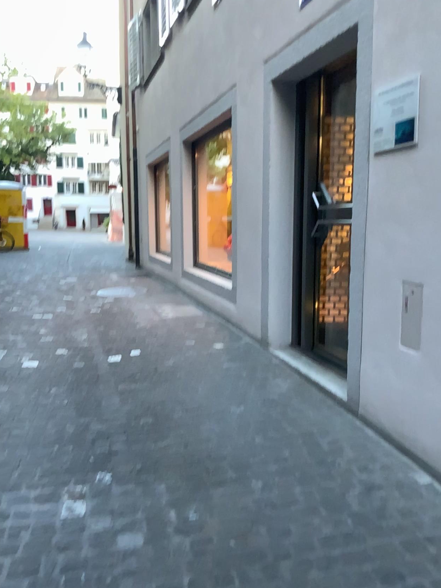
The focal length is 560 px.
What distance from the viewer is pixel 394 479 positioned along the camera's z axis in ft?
8.20

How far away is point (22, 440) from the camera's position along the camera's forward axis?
116 inches

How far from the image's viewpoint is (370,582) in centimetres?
185

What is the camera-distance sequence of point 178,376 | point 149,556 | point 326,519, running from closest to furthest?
1. point 149,556
2. point 326,519
3. point 178,376

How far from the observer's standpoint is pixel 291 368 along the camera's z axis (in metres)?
4.10

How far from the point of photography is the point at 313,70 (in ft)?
12.3

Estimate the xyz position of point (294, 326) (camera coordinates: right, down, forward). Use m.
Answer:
(0.58, 0.25, 4.39)

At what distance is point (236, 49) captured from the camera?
4.71 metres

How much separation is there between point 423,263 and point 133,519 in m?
1.63

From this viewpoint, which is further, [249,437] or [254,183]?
[254,183]

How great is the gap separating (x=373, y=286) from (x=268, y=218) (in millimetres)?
1680

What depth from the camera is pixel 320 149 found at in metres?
4.01

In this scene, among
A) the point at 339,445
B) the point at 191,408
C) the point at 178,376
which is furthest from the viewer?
the point at 178,376

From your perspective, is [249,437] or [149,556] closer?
[149,556]

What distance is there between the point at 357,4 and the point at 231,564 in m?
2.74

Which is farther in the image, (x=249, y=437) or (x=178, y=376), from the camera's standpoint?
(x=178, y=376)

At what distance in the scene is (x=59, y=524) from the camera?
2.20m

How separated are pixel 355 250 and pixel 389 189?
36 cm

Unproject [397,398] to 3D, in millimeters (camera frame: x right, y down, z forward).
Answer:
(854, 501, 2724)

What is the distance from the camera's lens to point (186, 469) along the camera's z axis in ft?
8.67

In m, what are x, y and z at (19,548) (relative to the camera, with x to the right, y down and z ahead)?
(-0.73, 0.93, 2.05)

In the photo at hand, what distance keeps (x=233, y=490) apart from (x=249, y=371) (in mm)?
1689

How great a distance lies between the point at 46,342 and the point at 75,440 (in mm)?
2159
